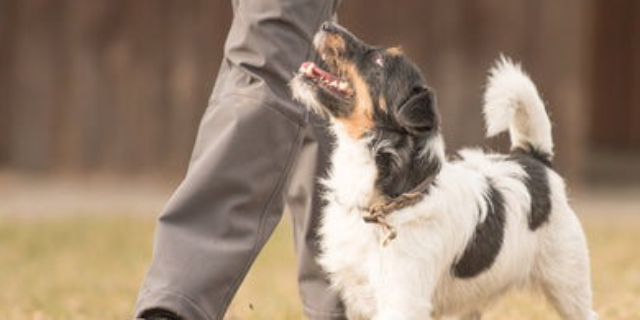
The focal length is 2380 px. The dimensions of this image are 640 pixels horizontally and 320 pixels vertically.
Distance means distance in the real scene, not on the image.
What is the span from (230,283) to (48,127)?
1457cm

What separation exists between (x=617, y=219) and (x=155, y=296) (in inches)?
498

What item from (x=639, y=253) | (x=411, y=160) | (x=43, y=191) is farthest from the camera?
(x=43, y=191)

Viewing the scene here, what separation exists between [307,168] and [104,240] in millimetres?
8704

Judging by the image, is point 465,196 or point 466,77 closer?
point 465,196

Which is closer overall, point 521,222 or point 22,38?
point 521,222

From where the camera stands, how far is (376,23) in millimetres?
21049

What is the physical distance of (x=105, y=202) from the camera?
18.9 m

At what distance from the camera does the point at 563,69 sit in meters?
21.1

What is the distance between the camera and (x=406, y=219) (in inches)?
263

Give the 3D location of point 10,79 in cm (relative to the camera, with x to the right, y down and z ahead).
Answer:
(-273, -71, 2103)

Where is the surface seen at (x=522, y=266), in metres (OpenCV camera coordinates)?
(0.62, 0.32, 7.25)

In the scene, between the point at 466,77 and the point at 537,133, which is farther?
the point at 466,77

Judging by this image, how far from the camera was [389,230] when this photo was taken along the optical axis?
6641mm

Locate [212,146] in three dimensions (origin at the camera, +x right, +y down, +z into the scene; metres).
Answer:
(-0.31, -0.04, 6.77)

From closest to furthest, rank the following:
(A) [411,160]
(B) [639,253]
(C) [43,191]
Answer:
(A) [411,160] → (B) [639,253] → (C) [43,191]

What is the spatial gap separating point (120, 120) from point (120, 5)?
3.35 feet

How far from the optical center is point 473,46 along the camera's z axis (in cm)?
2114

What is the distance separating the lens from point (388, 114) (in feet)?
22.4

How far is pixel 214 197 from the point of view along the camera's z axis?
21.9 feet

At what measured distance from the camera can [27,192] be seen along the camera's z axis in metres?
19.6

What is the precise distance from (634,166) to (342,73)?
20966mm

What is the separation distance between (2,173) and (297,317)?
10.6 meters
